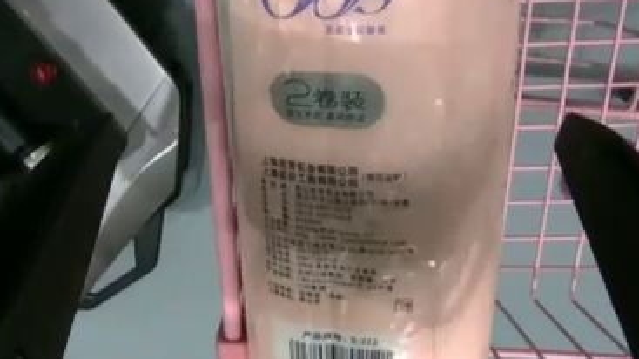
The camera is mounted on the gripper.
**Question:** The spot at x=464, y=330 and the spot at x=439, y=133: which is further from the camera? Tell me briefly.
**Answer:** I'd go with the spot at x=464, y=330.

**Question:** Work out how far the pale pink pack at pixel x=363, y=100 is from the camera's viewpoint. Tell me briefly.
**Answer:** Its depth is about 12.8 centimeters.

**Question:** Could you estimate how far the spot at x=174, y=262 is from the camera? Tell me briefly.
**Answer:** The camera is 96.2 centimeters from the spot at x=174, y=262.

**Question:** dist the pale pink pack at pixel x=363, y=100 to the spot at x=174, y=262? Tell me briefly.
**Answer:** I get 88.7 centimeters.

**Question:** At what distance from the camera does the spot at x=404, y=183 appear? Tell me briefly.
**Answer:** Maybe 13.6 centimeters.

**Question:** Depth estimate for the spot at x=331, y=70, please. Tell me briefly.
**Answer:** Maybe 12.6 centimeters.

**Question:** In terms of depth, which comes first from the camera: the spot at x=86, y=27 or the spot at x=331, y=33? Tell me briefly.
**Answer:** The spot at x=331, y=33 is closer to the camera.

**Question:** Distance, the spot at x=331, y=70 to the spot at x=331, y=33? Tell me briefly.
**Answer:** ~0.8 centimeters

